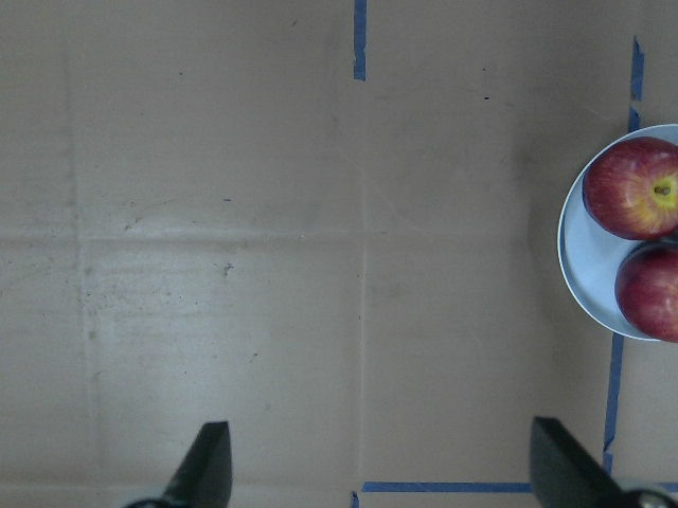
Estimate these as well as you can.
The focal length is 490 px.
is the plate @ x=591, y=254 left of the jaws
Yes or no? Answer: no
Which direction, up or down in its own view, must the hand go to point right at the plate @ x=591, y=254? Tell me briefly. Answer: Go up to aim at the plate @ x=591, y=254.
